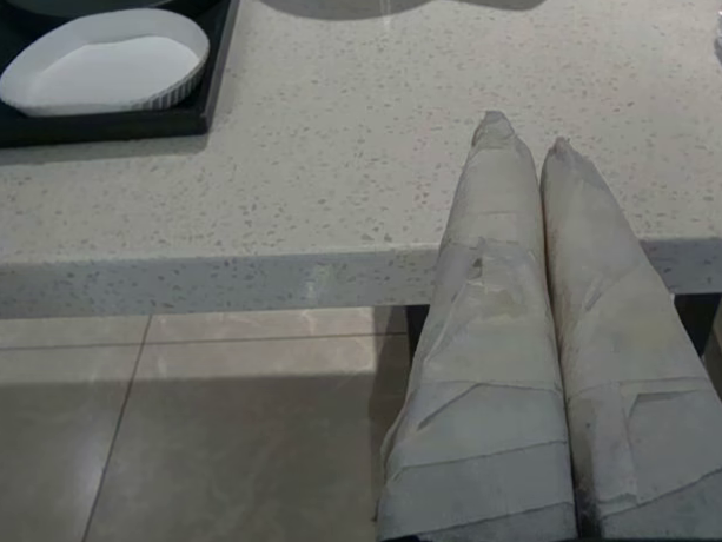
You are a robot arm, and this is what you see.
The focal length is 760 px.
* **3D dist pixel column 95, row 445 to pixel column 292, row 160:** 1063 millimeters
* **depth to pixel column 298, row 410:** 1299 millimeters
* **camera depth of pixel column 292, row 160:** 369 millimeters
